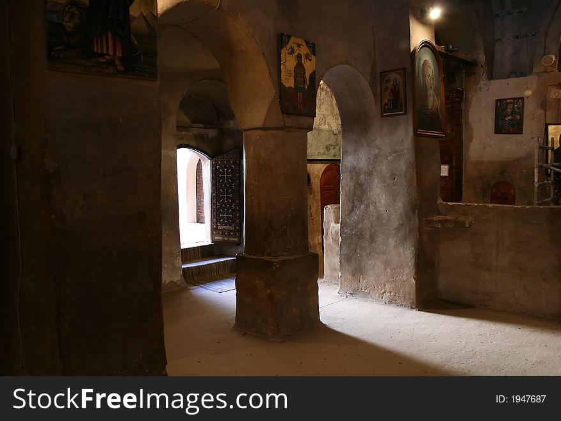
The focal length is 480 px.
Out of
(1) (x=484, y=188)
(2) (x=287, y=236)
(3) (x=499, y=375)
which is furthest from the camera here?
(1) (x=484, y=188)

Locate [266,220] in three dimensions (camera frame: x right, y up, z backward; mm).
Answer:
(-152, -113, -5258)

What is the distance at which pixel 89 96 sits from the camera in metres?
2.98

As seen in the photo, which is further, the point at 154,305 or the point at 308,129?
the point at 308,129

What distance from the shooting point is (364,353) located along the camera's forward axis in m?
4.83

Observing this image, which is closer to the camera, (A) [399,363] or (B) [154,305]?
(B) [154,305]

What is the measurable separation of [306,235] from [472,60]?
742 cm

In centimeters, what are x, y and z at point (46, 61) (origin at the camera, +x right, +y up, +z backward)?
(-139, 88, -282)

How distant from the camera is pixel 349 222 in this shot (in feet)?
22.8

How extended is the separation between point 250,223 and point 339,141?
5.77m

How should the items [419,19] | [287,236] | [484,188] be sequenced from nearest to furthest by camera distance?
[287,236] → [419,19] → [484,188]

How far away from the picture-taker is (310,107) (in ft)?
17.7

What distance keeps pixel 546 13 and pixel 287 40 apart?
30.1 feet

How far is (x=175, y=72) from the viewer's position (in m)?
7.53

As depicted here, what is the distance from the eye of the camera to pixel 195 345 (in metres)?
5.08

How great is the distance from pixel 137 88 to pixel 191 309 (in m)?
3.95

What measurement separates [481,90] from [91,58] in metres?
10.1

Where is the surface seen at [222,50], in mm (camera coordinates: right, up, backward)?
(-630, 1735, -5177)

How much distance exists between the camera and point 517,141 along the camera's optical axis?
35.2 ft

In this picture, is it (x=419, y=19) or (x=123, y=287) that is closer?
(x=123, y=287)

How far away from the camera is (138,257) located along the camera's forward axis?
10.6 ft

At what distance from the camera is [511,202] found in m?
10.9

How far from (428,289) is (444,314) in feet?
1.51
